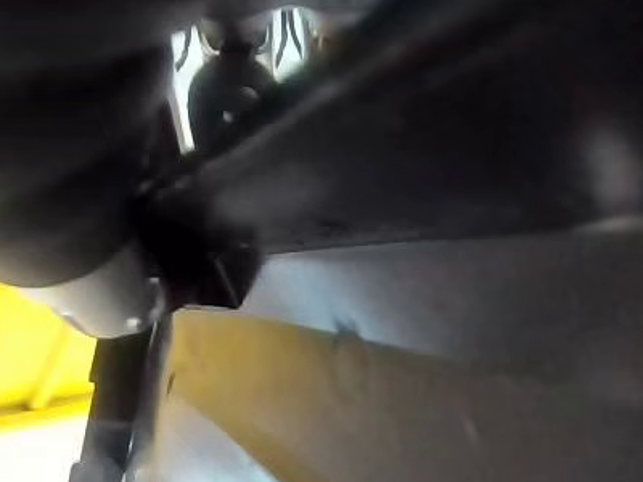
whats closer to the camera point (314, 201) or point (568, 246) point (568, 246)
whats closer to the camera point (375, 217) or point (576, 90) point (576, 90)
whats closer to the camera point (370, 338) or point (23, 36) point (23, 36)
